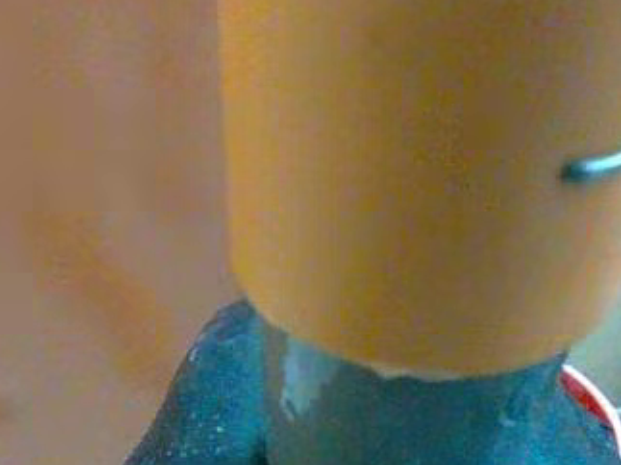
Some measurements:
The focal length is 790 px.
Query: How far from the camera would you say the point at column 360, row 93 is? Answer in a sentence.
Result: Looking through the camera, the point at column 360, row 93 is about 1.8 inches away.
Query: Is it the case that the point at column 325, row 273 is closer to the camera than the point at column 16, row 120?
Result: Yes
Query: Guess how far the point at column 400, row 254 is from the lens. Answer in a sentence.
Result: From the look of it, the point at column 400, row 254 is 2.0 inches from the camera.
Query: At what distance from the camera does the point at column 525, row 254 appear? Answer in a sentence.
Result: The distance from the camera to the point at column 525, row 254 is 2.0 inches.
